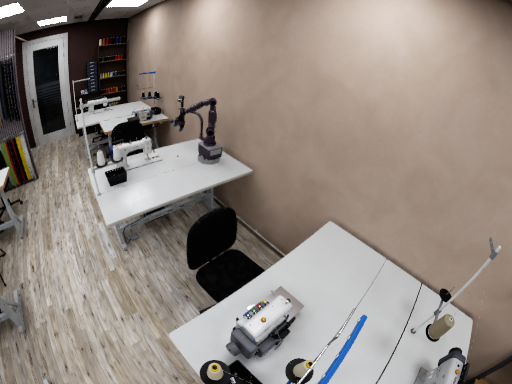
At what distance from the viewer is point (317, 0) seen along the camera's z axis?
4.004 feet

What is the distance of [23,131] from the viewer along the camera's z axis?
88.49 inches

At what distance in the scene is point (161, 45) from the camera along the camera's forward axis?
297.2 centimetres

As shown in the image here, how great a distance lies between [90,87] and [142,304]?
4996 millimetres

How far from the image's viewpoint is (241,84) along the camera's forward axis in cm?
205.7

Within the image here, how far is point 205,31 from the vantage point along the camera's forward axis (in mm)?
2158

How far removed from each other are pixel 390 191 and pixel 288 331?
3.576 ft

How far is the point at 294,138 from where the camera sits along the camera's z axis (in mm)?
1837

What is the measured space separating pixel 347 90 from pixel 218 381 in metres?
1.698

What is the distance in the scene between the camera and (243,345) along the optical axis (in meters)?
0.819

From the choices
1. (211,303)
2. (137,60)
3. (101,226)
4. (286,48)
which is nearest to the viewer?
(286,48)

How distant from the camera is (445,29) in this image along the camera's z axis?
747 mm

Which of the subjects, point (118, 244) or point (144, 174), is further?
point (118, 244)

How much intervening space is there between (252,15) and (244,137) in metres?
1.213

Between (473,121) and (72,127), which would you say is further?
(72,127)

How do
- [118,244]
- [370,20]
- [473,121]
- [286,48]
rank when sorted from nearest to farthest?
[473,121] → [370,20] → [286,48] → [118,244]

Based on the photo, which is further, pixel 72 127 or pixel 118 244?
pixel 72 127

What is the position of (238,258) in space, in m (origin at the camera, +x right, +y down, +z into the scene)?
(-0.135, 0.515, 1.734)

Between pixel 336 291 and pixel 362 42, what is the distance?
5.161 ft

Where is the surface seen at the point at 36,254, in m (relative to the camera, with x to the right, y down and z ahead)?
(-2.552, 0.727, 1.749)

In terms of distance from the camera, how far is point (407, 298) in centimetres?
120.5

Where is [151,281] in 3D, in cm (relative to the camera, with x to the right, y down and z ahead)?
(-99.8, 85.5, 193.9)

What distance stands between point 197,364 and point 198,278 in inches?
29.54
